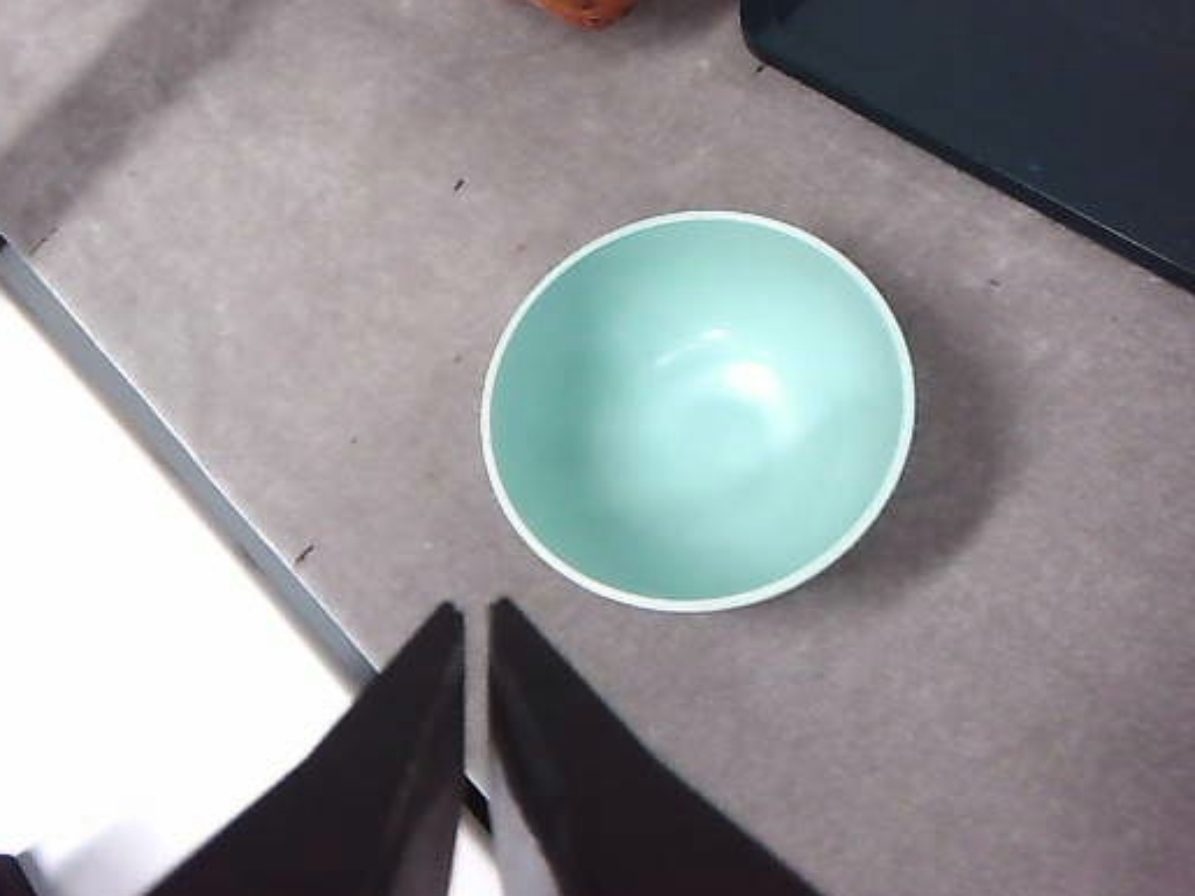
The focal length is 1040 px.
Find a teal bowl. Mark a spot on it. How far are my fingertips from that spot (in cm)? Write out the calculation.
Where the fingertips would meet: at (479, 635), depth ~ 12.3 cm
Teal bowl: at (701, 400), depth ~ 34.8 cm
Ahead = object depth - fingertip depth = 34.8 - 12.3 = 22.5 cm
Right of the fingertips ~ 7.6 cm
Down from the fingertips ~ -2.4 cm
Distance = sqrt(ahead**2 + right**2 + down**2) = sqrt(22.5**2 + 7.6**2 + (-2.4)**2) = 23.9 cm
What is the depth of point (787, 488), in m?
0.322
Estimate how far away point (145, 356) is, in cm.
44.5
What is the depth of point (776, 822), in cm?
29.5
